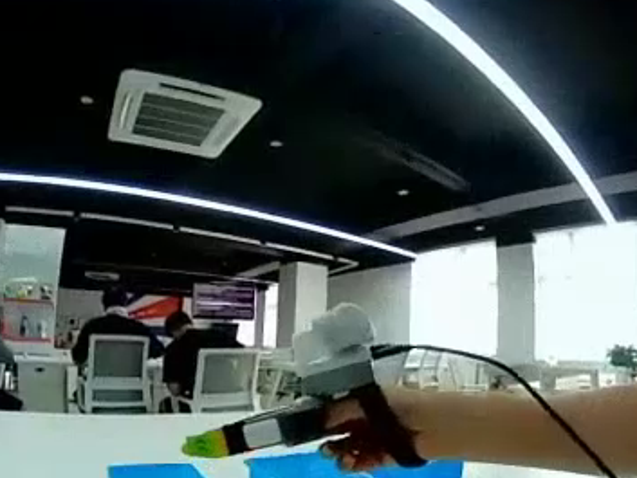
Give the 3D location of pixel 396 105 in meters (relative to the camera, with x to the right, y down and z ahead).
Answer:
(0.582, -1.048, 2.773)

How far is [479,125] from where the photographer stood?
9.568ft

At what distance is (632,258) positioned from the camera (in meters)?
3.501

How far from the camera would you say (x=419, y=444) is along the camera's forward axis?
27.4 cm

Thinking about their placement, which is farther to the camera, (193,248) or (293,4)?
(193,248)

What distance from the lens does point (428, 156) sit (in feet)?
11.381

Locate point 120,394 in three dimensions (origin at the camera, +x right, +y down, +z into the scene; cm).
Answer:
(-140.3, 101.6, 223.8)

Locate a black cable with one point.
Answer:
(581, 441)

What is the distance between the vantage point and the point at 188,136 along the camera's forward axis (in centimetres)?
272.9

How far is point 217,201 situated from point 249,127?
4.593 feet

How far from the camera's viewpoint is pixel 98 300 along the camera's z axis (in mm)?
4837

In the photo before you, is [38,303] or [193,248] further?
[193,248]

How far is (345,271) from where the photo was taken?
230.76 inches

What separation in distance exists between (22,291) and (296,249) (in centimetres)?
358.8

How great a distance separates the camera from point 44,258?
3.280 metres

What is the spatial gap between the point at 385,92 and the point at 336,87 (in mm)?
353

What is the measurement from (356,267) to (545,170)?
3.208 meters

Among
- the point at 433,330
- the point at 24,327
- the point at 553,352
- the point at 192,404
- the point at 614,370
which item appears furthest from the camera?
the point at 433,330
